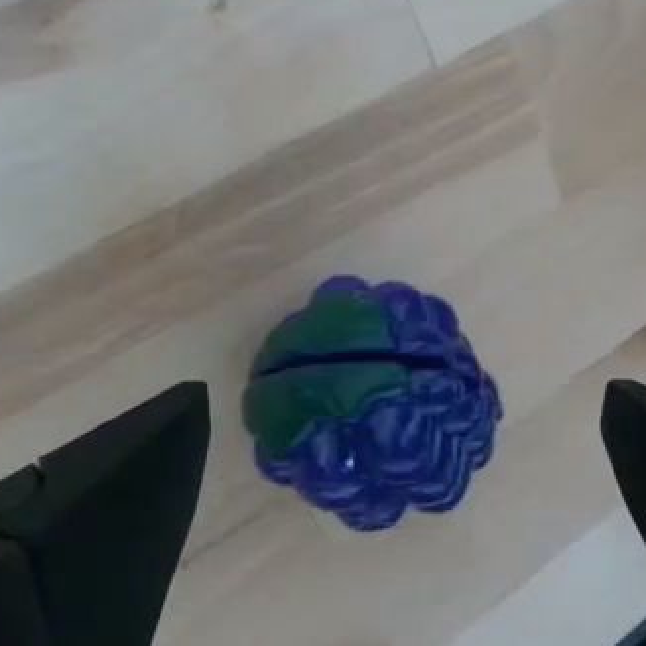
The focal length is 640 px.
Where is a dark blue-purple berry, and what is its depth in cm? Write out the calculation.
Pixel: (369, 426)
Opposite edges: (313, 505), (437, 297)
Size in pixels = √((437 − 313)² + (505 − 297)²) = 242 px
Actual size ≈ 5.0 cm
Distance from the camera = focal length × actual size ÷ size in pixels = 640 × 5.0 ÷ 242 = 13.2 cm
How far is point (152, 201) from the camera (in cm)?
13.6
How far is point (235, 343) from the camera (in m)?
0.146
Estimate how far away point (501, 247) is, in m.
0.169
